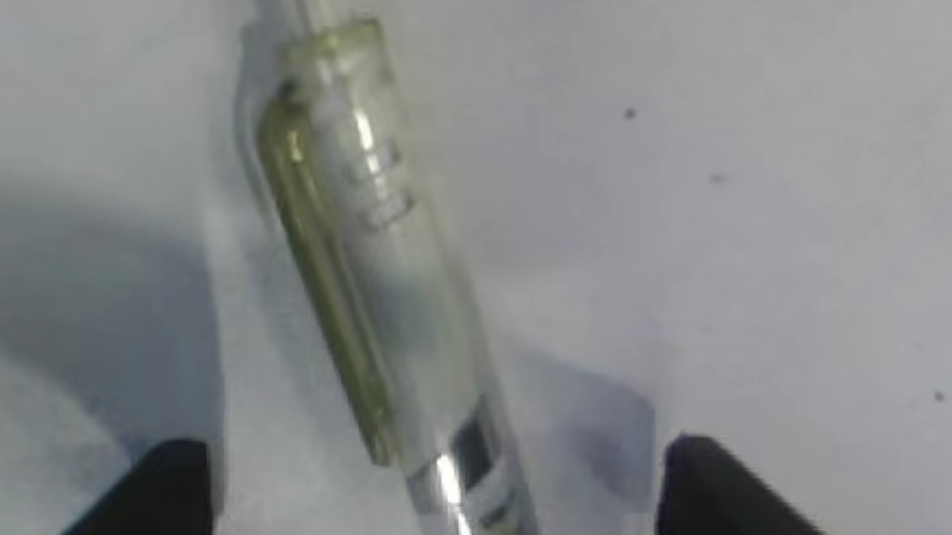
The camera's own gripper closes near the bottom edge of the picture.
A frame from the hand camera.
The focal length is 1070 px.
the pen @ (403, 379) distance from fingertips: 2 centimetres
